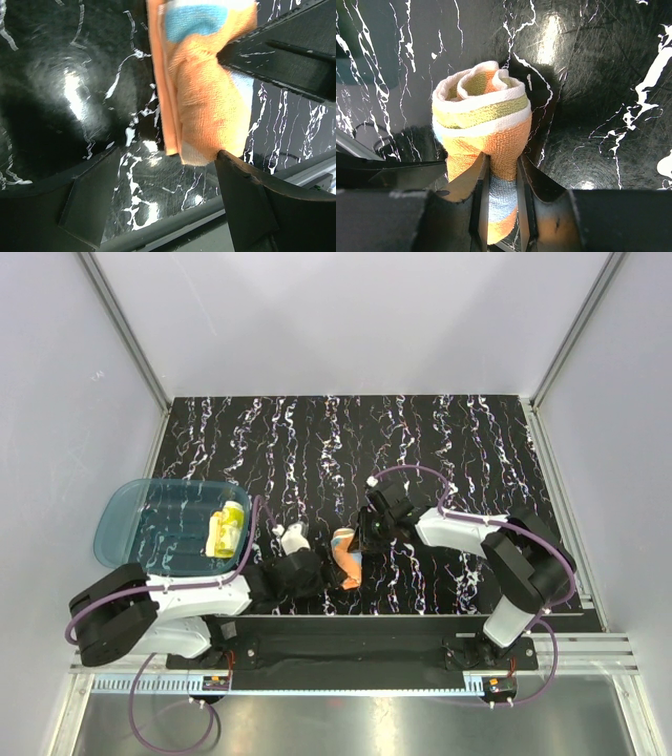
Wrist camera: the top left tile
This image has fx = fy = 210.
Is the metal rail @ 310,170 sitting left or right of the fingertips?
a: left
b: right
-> b: right
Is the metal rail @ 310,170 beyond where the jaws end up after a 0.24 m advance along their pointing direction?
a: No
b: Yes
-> a: No
